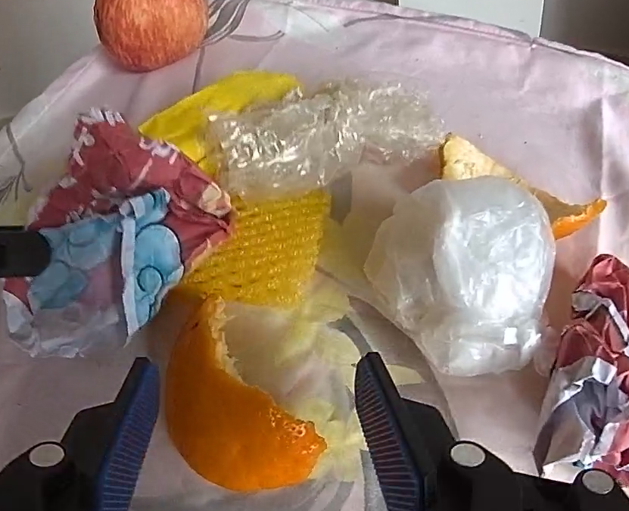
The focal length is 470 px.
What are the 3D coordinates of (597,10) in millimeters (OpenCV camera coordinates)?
(706, -575, 859)

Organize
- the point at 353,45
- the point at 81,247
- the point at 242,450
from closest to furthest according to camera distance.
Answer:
the point at 242,450 → the point at 81,247 → the point at 353,45

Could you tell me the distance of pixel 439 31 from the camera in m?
0.259

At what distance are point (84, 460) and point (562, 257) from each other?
0.593ft

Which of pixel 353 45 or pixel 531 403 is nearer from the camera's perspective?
pixel 531 403

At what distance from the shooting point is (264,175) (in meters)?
0.169

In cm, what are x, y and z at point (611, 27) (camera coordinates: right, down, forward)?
(76.1, -54.8, 88.3)

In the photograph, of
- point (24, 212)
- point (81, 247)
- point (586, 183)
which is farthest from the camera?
point (24, 212)

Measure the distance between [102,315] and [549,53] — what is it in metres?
0.271

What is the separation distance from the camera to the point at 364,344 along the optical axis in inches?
6.48

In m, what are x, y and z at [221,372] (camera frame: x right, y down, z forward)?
(-0.026, 0.034, 0.129)

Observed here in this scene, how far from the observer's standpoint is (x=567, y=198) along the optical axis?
0.627 ft

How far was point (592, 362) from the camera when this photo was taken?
0.105m

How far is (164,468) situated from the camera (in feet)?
0.466

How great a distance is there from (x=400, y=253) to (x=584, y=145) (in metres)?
0.136

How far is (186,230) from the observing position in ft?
0.537

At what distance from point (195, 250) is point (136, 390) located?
0.259 ft

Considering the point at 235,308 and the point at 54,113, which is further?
the point at 54,113

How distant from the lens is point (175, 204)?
0.535 ft

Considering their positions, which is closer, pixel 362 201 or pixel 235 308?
pixel 235 308

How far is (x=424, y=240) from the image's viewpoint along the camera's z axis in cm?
13.7

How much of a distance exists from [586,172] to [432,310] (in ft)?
0.414

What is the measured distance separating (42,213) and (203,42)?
8.00 inches
